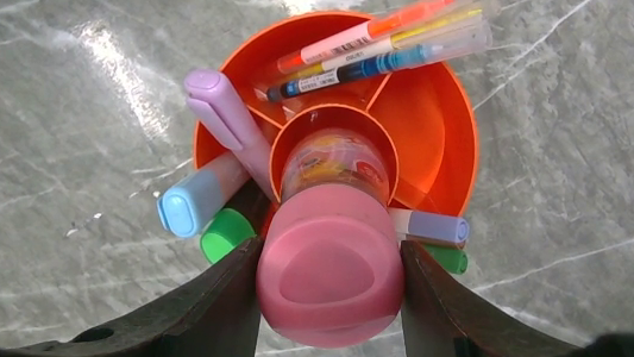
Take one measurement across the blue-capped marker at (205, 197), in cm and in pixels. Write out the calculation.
True size ≈ 2.2 cm
Endpoints: (186, 178), (218, 210)
Apparent size = √((218 − 186)² + (210 − 178)²) = 45 px
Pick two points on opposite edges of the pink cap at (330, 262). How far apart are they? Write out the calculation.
True size ≈ 4.7 cm
Endpoints: (330, 183), (330, 346)
Apparent size = 346 − 183 = 163 px
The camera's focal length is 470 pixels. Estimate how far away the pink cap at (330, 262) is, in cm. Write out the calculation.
Depth = focal length × true size / apparent size = 470 × 4.7 / 163 = 13.6 cm
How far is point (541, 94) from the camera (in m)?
0.339
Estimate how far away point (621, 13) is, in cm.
33.0
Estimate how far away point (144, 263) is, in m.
0.351
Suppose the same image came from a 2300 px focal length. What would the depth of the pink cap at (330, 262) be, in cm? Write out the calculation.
Depth = focal length × true size / apparent size = 2300 × 4.7 / 163 = 66.3 cm
